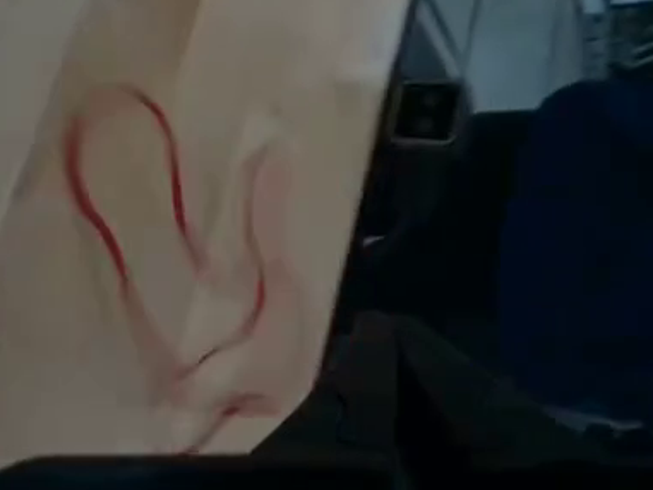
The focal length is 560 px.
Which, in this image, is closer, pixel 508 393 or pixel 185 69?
pixel 508 393

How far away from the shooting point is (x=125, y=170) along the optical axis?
198 mm

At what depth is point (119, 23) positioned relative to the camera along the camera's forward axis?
187 millimetres

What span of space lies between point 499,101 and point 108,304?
10.505 feet

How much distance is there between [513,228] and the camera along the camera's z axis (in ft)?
1.358

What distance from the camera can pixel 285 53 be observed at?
0.872 ft

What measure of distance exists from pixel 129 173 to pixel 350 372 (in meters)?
0.148

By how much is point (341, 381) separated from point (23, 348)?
0.137 metres

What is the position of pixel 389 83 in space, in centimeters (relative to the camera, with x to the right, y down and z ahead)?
(4.2, -10.7, 36.3)

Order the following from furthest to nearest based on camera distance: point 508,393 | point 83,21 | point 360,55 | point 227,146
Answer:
point 360,55, point 227,146, point 83,21, point 508,393

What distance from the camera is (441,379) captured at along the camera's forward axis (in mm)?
76

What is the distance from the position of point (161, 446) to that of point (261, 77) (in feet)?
0.542

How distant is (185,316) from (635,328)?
0.978ft

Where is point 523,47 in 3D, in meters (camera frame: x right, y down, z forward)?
(1.217, -1.220, 3.362)

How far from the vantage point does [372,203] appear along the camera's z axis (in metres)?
0.358

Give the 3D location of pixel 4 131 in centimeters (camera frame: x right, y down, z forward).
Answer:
(-9.3, -3.3, 16.0)

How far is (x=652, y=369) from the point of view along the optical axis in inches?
14.11

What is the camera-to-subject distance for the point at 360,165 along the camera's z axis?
0.345 m

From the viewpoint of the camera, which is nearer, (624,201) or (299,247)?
(299,247)

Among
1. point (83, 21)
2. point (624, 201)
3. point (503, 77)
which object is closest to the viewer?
point (83, 21)

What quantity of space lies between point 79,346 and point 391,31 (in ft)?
0.895

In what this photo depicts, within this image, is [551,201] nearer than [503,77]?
Yes

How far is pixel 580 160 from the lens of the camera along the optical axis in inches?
15.99
